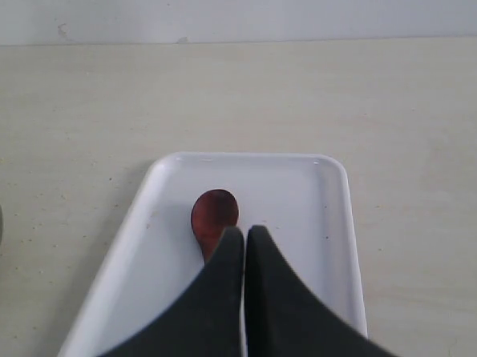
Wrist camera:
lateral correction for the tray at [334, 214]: right
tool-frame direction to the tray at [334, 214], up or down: down
